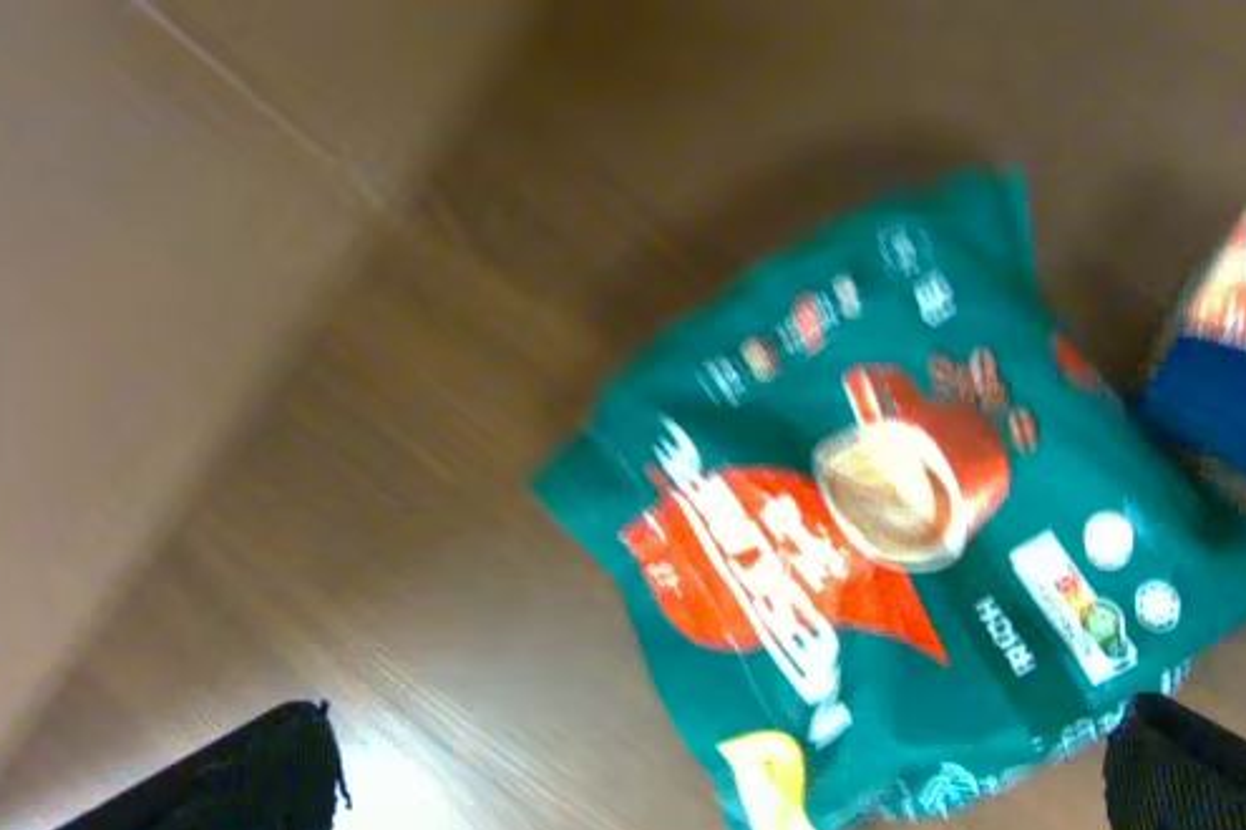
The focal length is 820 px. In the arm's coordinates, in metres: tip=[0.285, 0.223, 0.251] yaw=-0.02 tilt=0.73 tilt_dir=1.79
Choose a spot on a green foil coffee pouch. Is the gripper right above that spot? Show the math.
Green foil coffee pouch: pixel (917, 557)
Spot straight below the gripper: (850, 691)
Offset right in the image ~ 0.024 m
Offset up in the image ~ 0.045 m
Image right, in the arm's axes = (cos(yaw), sin(yaw)) = (cos(-0.02), sin(-0.02)) = (1.000, -0.020)
Image up, in the arm's axes = (-sin(yaw), cos(yaw)) = (0.020, 1.000)
Move = offset right * image right + offset up * image up = 0.024 * (1.000, -0.020) + 0.045 * (0.020, 1.000) = (0.025, 0.045) m
Goal = tip + move = (0.285, 0.223) + (0.025, 0.045) = (0.310, 0.268) m
Distance to move = sqrt(0.025**2 + 0.045**2) = 0.051 m
Lined up (within 0.02 m)? 0.051 >= 0.02, so no
